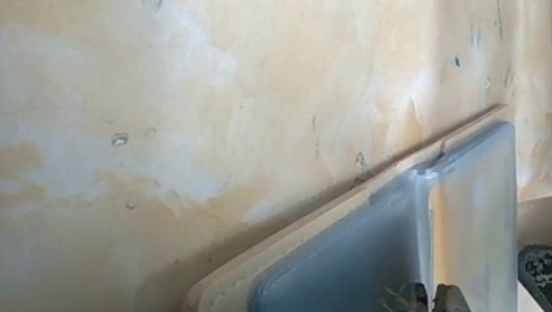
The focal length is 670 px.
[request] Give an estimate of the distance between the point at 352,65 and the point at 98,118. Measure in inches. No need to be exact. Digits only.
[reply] 3
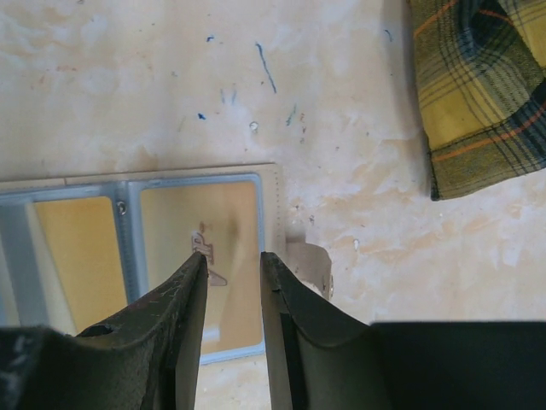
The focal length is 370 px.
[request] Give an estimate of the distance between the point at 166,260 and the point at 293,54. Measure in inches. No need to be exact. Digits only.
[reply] 5
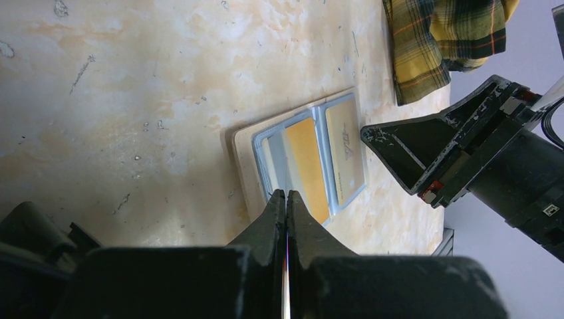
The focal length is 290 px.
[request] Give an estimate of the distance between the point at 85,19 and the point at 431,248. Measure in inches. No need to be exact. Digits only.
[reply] 23
